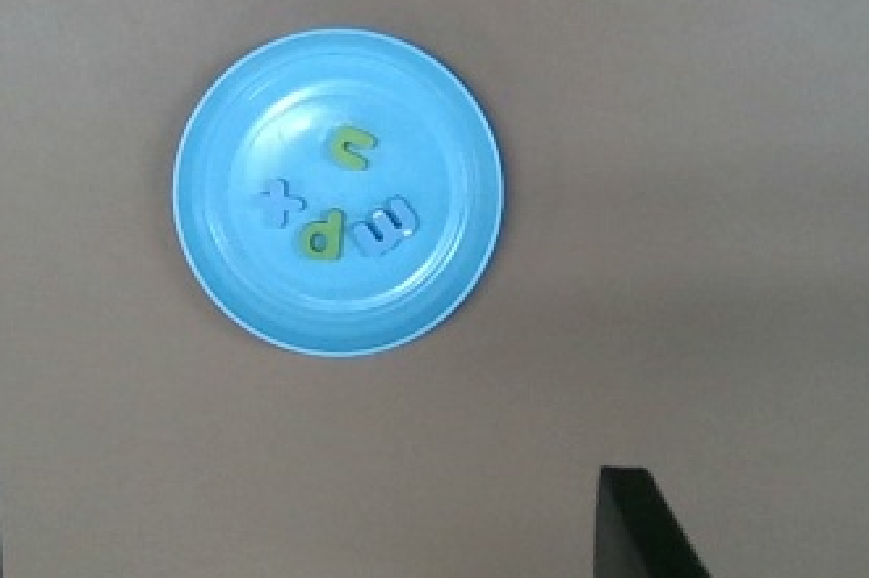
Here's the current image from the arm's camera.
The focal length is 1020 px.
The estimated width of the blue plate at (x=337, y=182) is 20 centimetres.
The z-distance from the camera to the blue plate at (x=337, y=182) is 64 centimetres.
